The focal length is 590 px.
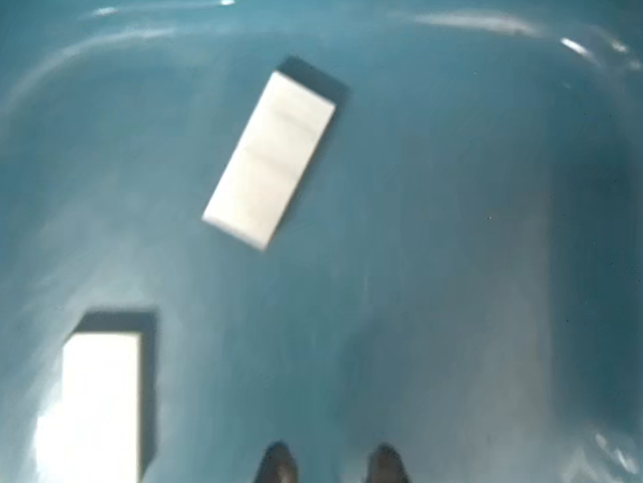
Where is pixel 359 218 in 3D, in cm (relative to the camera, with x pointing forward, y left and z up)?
(11.1, -0.7, 0.5)

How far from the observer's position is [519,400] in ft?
0.399

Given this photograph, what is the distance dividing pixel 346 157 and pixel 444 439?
55 mm

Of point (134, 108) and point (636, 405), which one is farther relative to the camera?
point (636, 405)

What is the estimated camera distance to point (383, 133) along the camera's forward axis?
10.8 cm

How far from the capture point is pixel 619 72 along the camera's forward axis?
107 millimetres

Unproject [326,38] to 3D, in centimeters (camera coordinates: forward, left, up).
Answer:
(10.3, -0.1, 3.4)

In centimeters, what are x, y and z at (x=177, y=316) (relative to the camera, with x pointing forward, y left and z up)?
(11.2, 2.6, -1.2)

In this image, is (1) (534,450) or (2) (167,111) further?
(1) (534,450)

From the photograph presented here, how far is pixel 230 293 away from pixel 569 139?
69 mm

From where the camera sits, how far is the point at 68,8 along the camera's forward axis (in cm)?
9.5

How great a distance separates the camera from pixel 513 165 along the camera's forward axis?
0.111 meters

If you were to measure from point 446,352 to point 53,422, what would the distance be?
0.073 meters

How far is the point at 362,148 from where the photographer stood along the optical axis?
0.355 ft

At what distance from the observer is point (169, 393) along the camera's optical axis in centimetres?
11.6

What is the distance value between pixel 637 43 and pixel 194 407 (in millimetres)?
102

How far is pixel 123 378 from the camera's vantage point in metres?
0.111

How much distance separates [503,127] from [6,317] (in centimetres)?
9.5

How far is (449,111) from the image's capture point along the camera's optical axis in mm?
108

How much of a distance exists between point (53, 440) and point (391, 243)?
0.228 feet
